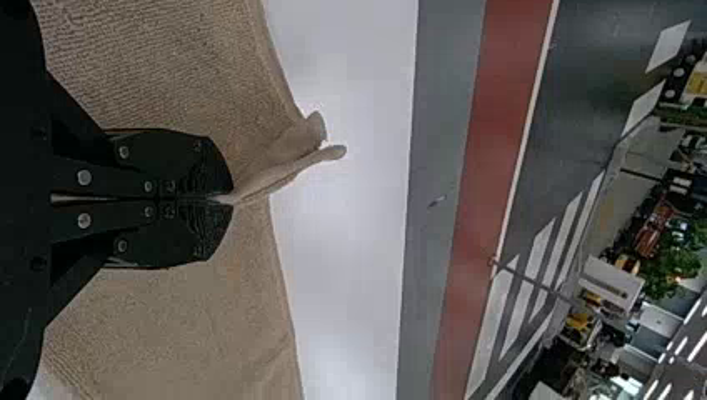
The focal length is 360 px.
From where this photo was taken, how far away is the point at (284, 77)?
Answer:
27.8cm
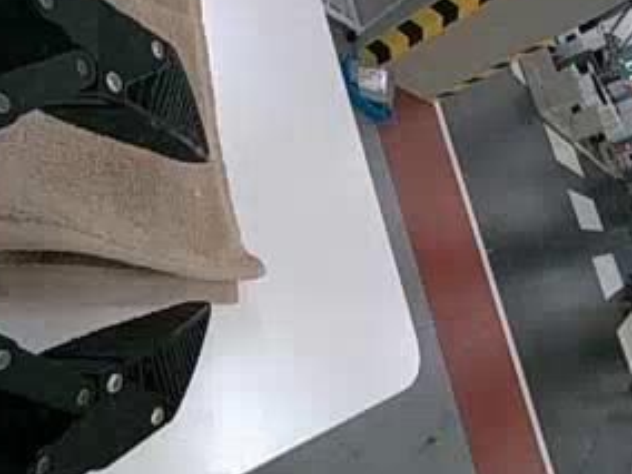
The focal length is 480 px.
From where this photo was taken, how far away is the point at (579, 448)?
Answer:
323.8cm
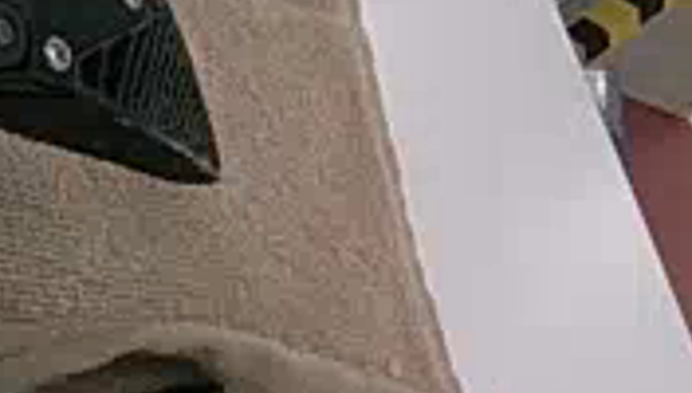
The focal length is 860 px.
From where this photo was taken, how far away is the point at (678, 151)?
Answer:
287.2cm
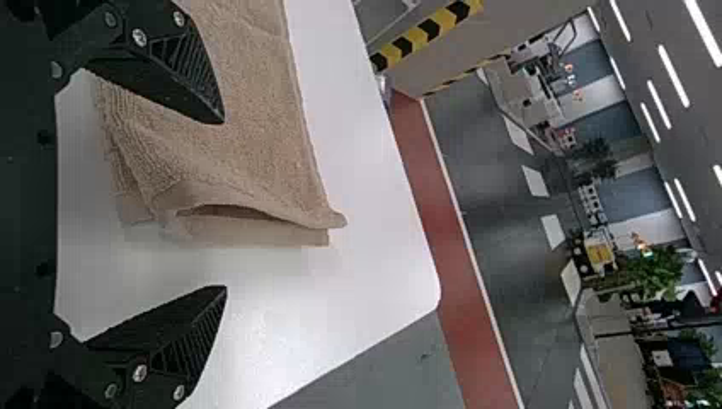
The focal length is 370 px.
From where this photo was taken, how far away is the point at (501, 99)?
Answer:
638.5cm
